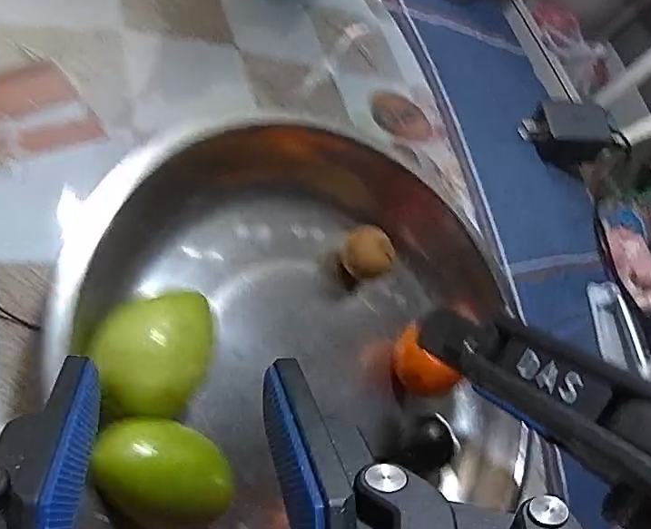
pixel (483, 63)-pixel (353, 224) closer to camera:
pixel (353, 224)
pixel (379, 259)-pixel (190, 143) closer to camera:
pixel (190, 143)
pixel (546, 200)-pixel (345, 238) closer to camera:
pixel (345, 238)
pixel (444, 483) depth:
25.9 centimetres
